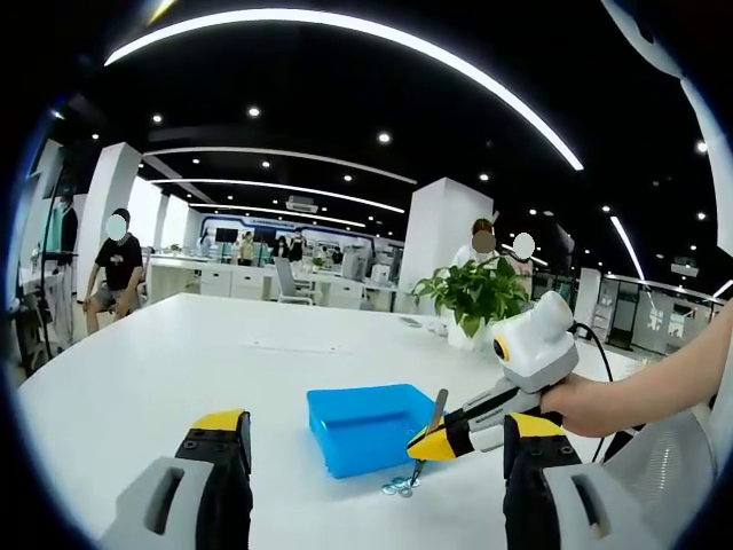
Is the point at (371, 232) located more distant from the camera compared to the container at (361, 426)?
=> Yes
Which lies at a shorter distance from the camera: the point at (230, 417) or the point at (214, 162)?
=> The point at (230, 417)
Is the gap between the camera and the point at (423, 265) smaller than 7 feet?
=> No
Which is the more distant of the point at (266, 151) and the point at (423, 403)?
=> The point at (266, 151)
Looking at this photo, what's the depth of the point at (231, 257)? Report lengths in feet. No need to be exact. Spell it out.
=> Fifteen feet
